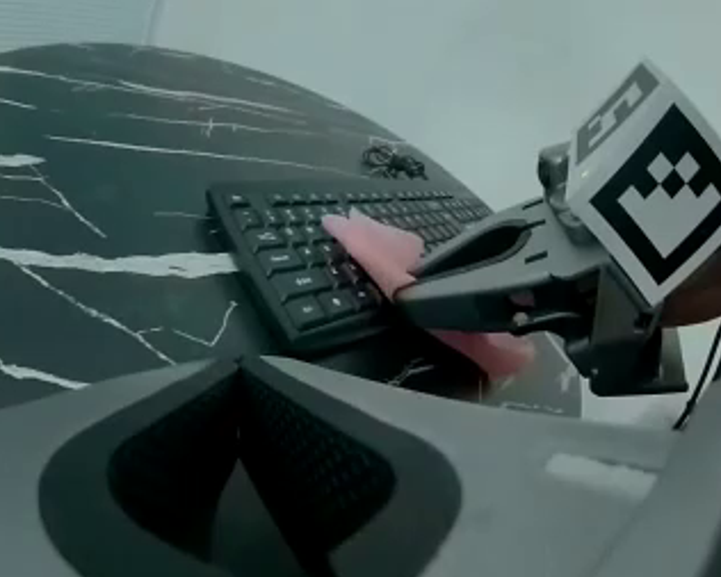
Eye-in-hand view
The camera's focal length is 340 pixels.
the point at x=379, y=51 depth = 796mm
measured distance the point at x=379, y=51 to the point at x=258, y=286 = 870mm
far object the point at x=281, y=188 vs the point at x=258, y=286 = The point at x=281, y=188
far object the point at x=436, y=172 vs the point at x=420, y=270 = The point at x=436, y=172
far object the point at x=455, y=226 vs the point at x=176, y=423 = The point at x=455, y=226
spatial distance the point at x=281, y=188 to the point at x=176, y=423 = 230mm
